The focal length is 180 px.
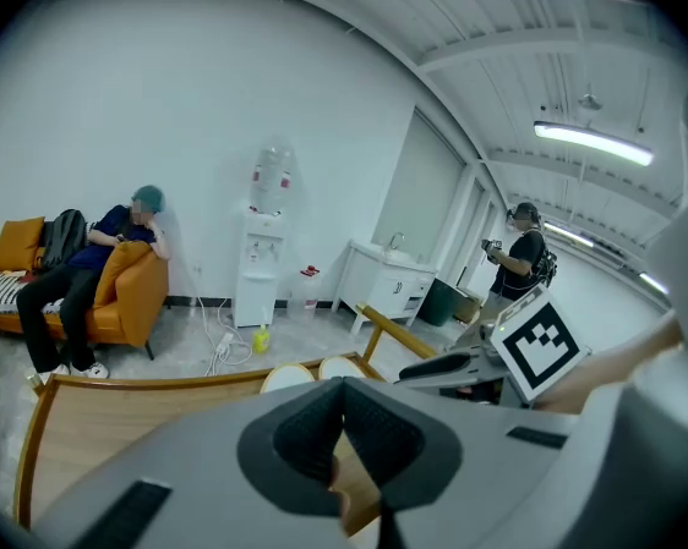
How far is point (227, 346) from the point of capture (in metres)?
1.029

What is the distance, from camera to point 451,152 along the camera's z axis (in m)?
2.201

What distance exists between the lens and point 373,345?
0.426 metres

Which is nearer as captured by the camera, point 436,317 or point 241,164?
point 241,164

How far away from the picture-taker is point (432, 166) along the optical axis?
2.106 m

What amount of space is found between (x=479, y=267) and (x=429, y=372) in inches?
181.57

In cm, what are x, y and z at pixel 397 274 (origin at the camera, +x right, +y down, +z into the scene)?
(48.4, -0.2, 164.5)

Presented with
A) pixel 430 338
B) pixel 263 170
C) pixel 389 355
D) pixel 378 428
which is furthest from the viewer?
pixel 430 338

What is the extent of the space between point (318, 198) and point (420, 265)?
3.805 feet

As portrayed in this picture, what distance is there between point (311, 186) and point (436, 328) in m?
2.336

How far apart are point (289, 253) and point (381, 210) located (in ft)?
3.432

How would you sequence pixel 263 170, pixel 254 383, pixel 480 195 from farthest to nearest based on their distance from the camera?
pixel 480 195
pixel 263 170
pixel 254 383

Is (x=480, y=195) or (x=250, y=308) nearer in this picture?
(x=250, y=308)

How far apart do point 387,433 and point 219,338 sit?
141.7 centimetres

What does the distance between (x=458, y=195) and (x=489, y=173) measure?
980 mm

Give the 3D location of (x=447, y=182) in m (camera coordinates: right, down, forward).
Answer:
(1.516, -1.361, 2.386)

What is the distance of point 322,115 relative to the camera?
121.3 centimetres

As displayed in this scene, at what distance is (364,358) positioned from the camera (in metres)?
0.434

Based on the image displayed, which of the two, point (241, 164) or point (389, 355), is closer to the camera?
point (241, 164)

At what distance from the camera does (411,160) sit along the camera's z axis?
189.4 cm

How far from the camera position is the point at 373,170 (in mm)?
1639

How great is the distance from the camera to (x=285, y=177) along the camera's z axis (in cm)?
110.5

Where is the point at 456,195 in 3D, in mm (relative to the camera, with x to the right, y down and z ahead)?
(1784, -1285, 2597)
